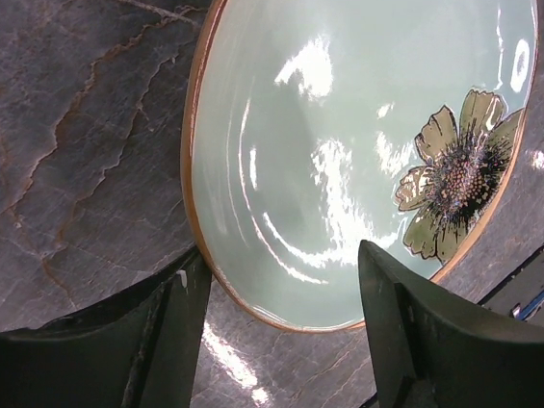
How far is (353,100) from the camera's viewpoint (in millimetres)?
175

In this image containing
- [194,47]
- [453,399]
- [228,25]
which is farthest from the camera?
[194,47]

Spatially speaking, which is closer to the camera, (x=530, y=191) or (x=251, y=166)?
(x=251, y=166)

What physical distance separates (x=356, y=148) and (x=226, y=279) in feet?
0.29

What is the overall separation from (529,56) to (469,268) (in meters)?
0.17

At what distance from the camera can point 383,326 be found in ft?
0.35

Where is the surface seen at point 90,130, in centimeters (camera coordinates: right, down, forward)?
(-6.8, -2.8, 14.5)

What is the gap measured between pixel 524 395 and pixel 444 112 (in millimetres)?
173

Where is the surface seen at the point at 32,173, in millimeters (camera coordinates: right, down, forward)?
(-88, -11, 142)

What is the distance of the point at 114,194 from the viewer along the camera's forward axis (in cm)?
15.7

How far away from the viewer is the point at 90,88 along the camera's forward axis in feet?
0.46

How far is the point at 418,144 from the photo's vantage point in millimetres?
196

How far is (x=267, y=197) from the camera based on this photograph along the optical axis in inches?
6.34

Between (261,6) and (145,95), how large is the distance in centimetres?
5.6

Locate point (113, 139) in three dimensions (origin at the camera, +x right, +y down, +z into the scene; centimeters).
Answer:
(-6.2, -2.5, 15.0)

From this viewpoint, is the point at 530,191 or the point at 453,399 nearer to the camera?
the point at 453,399

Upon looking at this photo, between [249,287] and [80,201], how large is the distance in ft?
0.25

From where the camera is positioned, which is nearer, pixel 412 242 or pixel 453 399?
pixel 453 399

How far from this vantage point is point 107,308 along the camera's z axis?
3.36 inches

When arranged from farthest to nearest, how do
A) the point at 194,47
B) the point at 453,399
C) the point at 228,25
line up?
1. the point at 194,47
2. the point at 228,25
3. the point at 453,399

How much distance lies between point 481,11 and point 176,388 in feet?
0.68

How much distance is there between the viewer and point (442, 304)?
0.08 metres

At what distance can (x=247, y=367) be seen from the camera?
0.23 meters
